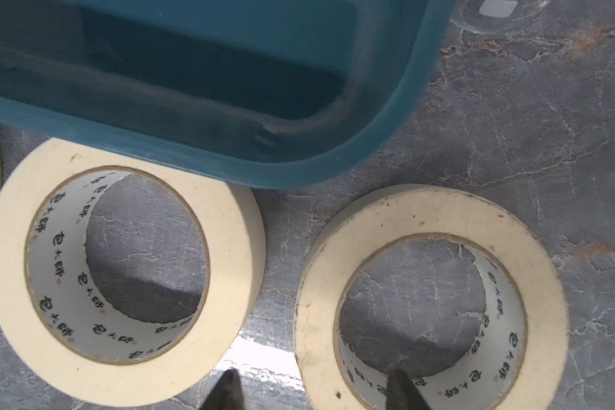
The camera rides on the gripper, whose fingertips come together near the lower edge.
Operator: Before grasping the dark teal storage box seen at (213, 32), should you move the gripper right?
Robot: Nope
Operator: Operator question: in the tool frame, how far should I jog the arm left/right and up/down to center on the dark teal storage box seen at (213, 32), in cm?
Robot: Go 5.0 cm to the left and 7.5 cm up.
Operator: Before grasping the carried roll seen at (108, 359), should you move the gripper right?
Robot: Nope
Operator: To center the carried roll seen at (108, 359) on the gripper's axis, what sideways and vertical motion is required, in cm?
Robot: The alignment correction needed for the carried roll seen at (108, 359) in the end effector's frame is 8.8 cm to the left and 4.2 cm down.
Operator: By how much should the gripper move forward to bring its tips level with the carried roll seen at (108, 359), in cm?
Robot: 4.4 cm more.
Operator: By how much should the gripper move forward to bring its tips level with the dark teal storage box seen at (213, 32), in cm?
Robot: It's 13.0 cm.
